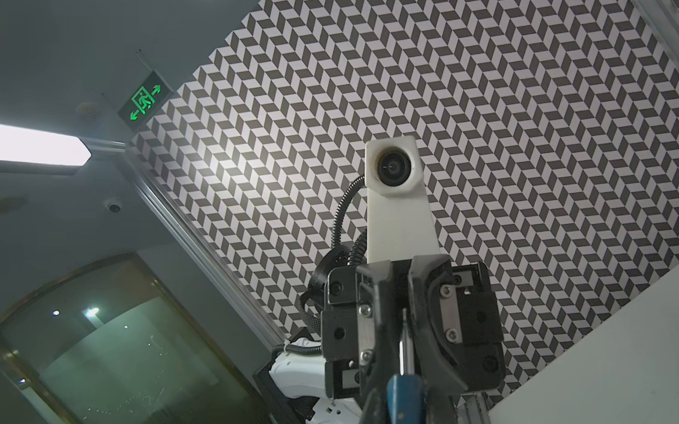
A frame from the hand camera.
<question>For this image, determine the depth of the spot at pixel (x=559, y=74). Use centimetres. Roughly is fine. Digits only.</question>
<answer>52</answer>
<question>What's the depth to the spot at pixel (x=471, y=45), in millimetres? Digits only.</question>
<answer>568</answer>
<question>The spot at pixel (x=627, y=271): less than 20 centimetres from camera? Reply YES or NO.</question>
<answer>NO.</answer>
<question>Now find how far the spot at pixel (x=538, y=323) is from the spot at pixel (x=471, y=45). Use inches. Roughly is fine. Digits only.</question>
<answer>22</answer>
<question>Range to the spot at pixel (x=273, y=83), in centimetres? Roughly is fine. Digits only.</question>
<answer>69</answer>
